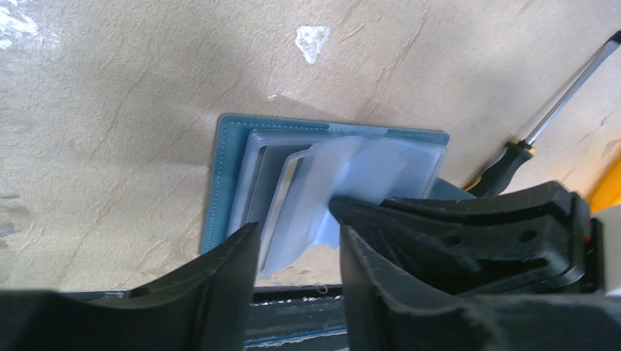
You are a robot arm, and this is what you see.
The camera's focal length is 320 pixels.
For this image, determine the depth of the surface at x=217, y=201. Report lengths in cm. Answer in JSON.
Answer: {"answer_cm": 17.7}
For this image, determine the depth of the surface at x=400, y=213. Report lengths in cm. Answer in JSON.
Answer: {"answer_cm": 17.9}
For this image, determine the depth of the surface at x=190, y=55. Report lengths in cm. Answer in JSON.
Answer: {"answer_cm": 12.5}
